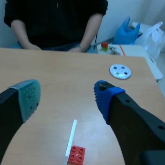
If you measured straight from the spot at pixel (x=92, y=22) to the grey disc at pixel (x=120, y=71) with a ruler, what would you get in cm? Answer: 38.1
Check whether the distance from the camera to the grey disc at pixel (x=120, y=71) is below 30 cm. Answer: No
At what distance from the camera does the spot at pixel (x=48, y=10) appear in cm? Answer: 63.7
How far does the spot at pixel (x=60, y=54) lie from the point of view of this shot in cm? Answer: 53.2
